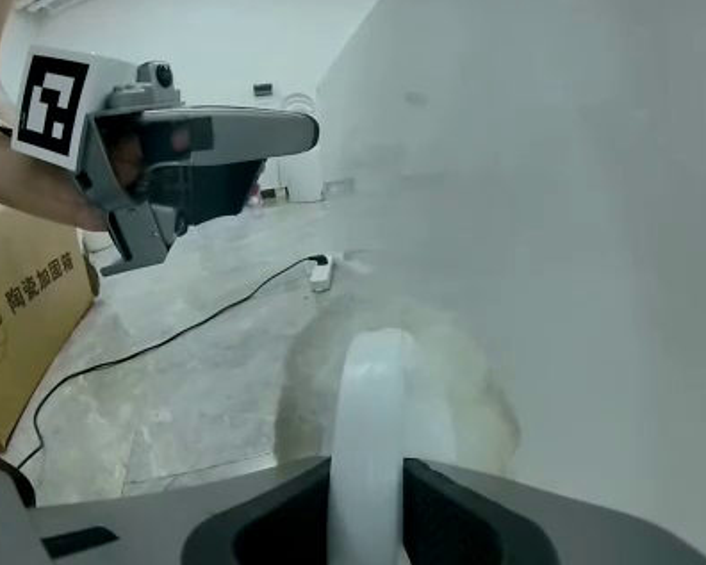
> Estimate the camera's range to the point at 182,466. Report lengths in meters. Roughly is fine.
I'd estimate 0.31 m.
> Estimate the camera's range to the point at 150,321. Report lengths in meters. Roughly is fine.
I'd estimate 0.69 m.
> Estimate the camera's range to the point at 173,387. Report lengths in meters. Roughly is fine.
I'd estimate 0.45 m.
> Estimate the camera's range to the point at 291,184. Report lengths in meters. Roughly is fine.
I'd estimate 2.36 m.
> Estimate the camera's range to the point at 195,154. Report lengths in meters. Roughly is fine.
I'd estimate 0.15 m.
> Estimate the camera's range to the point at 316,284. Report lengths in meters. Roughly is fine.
I'd estimate 0.79 m.
